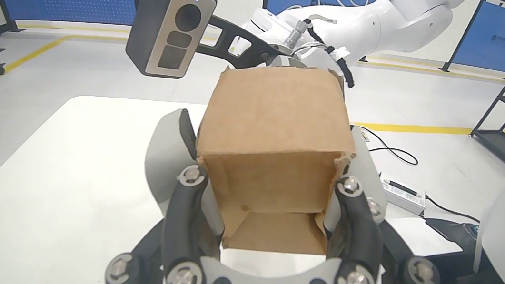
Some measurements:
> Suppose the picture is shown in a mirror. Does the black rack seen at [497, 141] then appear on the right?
no
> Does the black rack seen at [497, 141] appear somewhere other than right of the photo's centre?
no
